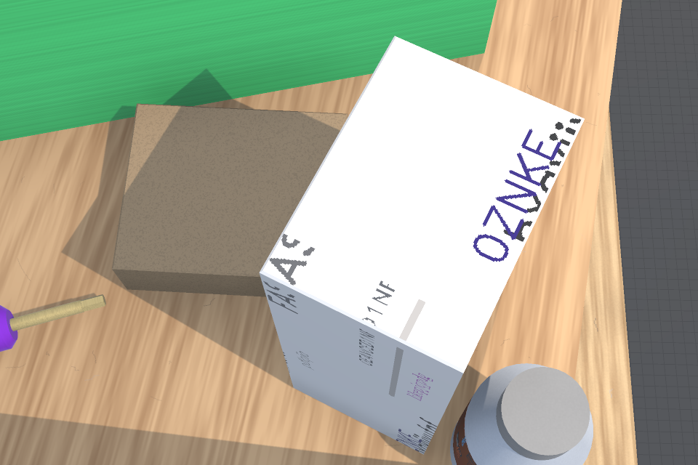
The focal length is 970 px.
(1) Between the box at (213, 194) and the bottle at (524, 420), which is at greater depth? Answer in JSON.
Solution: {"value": "box"}
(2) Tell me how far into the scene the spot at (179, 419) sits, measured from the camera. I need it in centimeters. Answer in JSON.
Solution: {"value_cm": 42.9}
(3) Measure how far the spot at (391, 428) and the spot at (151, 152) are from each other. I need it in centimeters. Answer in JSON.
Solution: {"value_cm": 16.3}
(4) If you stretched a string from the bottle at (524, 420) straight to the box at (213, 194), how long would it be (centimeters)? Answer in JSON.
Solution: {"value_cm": 17.8}
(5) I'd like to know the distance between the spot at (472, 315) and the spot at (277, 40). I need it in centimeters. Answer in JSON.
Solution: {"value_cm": 21.5}
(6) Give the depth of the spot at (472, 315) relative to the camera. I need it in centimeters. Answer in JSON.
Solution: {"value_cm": 27.2}
